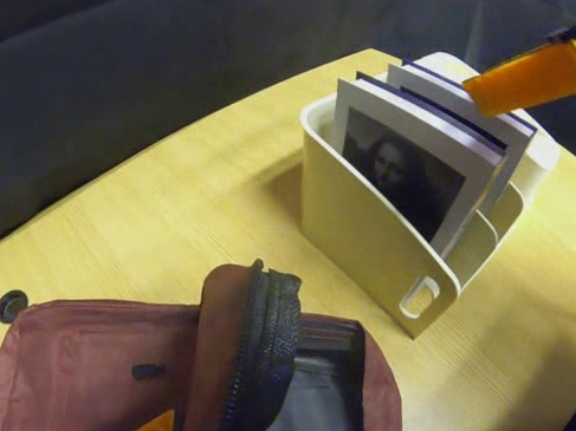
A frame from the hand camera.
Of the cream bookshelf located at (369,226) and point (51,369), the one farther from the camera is the cream bookshelf located at (369,226).
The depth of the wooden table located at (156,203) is 0.511 m.
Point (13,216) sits 0.440 m from the camera.
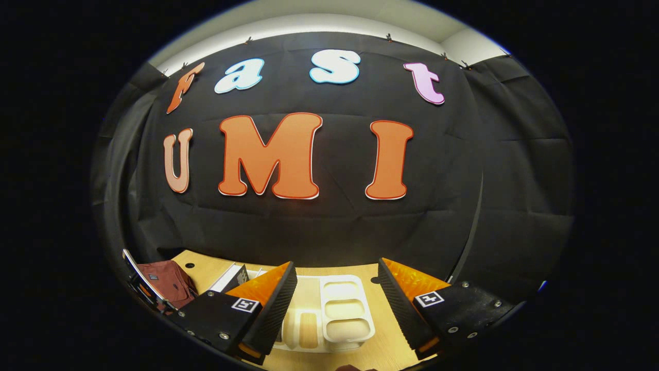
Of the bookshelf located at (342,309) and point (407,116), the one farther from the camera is point (407,116).
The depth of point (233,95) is 0.484 m.
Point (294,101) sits 0.504 m from the camera.
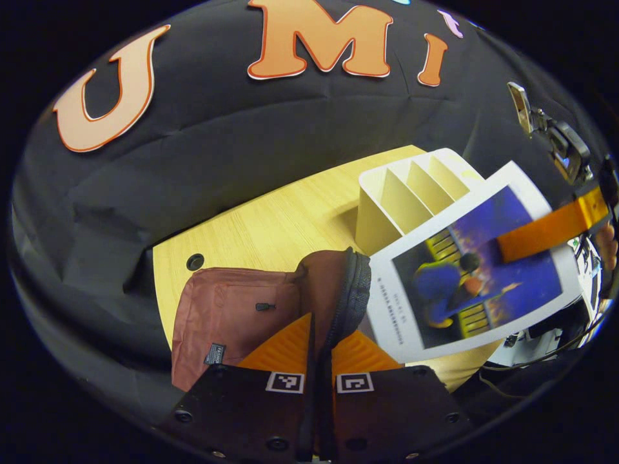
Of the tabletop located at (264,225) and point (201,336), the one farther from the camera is the tabletop located at (264,225).
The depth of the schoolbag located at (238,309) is 0.308 m.
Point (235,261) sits 0.470 m from the camera.
